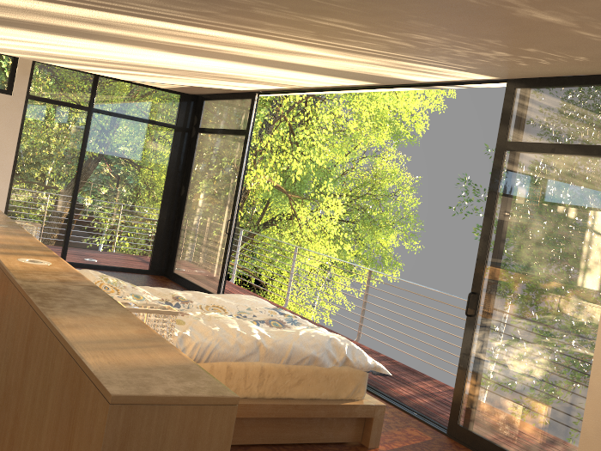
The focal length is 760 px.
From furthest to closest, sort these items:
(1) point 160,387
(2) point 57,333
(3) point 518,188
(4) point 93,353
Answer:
(3) point 518,188, (2) point 57,333, (4) point 93,353, (1) point 160,387

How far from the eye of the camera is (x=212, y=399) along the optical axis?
180cm

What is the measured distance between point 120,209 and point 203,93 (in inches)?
73.4

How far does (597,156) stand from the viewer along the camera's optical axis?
4419 mm

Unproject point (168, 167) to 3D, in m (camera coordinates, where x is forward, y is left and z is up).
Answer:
(10.23, 1.77, 0.78)

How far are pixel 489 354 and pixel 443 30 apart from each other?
273 cm

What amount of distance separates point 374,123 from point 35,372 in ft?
54.0

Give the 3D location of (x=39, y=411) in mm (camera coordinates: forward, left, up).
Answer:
(2222, 744, -528)

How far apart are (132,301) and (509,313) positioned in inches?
92.9

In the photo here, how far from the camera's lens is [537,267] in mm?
4727

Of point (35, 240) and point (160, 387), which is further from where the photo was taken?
point (35, 240)

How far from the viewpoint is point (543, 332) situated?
4628mm

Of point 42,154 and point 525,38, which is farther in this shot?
point 42,154

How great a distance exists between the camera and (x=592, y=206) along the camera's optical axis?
14.5 ft

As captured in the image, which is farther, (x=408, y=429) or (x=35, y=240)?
(x=408, y=429)

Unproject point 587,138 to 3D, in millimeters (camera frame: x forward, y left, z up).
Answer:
(4499, -1730, 521)

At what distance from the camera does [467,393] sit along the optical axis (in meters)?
5.14

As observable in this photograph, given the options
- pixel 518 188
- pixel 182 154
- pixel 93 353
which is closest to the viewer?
pixel 93 353

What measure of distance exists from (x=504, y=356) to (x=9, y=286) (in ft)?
10.4

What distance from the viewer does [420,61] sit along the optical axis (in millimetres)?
4169

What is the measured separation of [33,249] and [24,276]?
800mm

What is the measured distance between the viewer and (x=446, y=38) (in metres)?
3.12

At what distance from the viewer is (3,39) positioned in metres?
3.99
